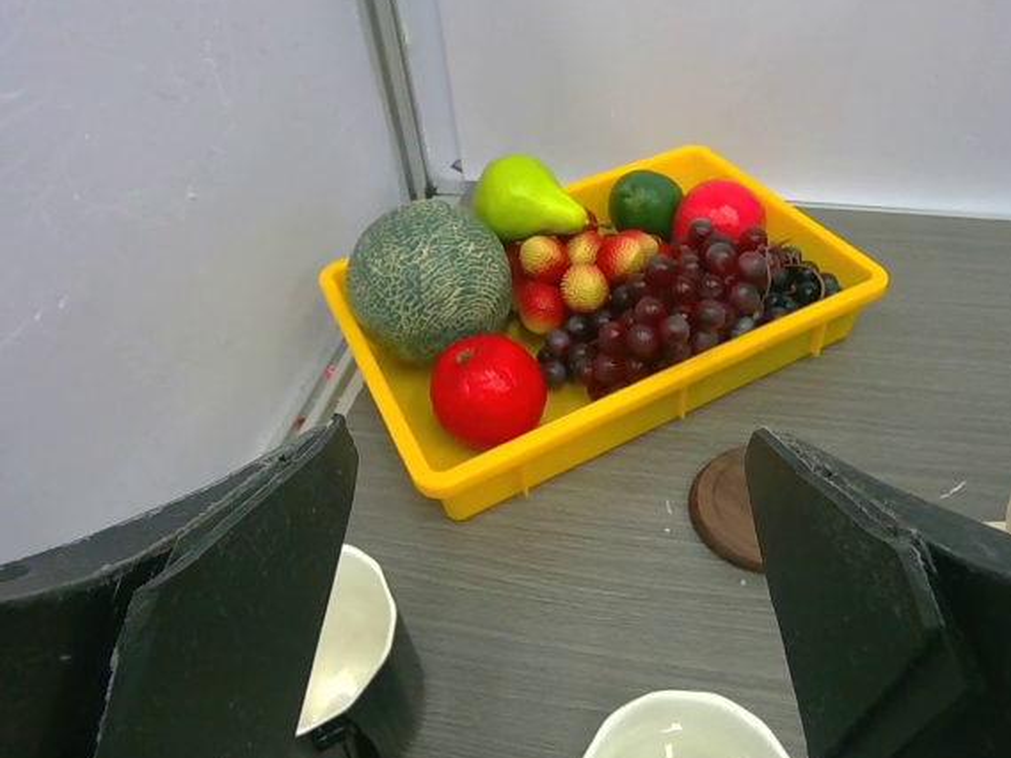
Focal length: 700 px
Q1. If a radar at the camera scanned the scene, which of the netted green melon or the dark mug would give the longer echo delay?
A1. The netted green melon

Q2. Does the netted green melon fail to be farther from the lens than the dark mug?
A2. No

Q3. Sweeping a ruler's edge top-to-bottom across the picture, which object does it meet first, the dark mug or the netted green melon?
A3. The netted green melon

